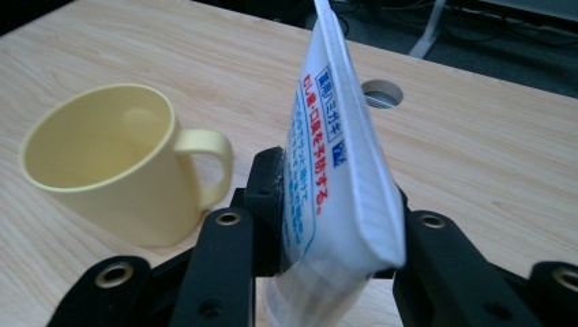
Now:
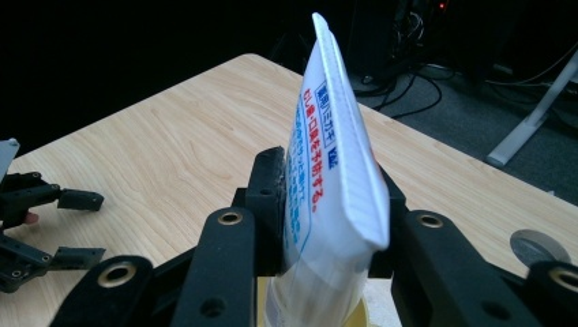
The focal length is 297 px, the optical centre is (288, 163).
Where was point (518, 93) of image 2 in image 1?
[415, 15]
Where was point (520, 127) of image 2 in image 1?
[417, 45]
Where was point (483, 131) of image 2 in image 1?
hidden
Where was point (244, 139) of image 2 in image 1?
[112, 59]
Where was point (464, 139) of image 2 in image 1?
hidden
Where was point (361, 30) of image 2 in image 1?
out of view
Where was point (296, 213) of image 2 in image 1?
moved
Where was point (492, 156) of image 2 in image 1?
hidden
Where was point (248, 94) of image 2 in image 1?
[115, 20]
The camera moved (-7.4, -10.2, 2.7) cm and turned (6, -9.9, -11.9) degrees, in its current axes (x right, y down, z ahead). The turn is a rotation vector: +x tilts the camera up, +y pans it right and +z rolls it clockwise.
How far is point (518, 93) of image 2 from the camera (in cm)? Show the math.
Same point in image 1: (415, 15)
Lens distortion: small
Corrected for the turn = (415, 15) rotated by (-6, 9.9, 11.9) degrees = (501, 75)
Parallax in y = 75 - 93 = -18 px
Pixels from centre = 75 - 163 = -88 px
Depth = (focal length * move down - pixels from centre * move ahead) / parallax = (297 * (-10.2) - (-88) * 2.7) / (-18) = (-3029.4 - (-237.6)) / (-18) = -2791.8 / (-18) = 155.1 cm
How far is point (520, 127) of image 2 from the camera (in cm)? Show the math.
Same point in image 1: (417, 45)
Lens distortion: small
Corrected for the turn = (417, 45) rotated by (-6, 9.9, 11.9) degrees = (499, 106)
Parallax in x = 499 - 520 = -21 px
Pixels from centre = 499 - 288 = 211 px
Depth = (focal length * move right - pixels from centre * move ahead) / parallax = (297 * (-7.4) - 211 * 2.7) / (-21) = (-2197.8 - 569.7) / (-21) = -2767.5 / (-21) = 131.8 cm
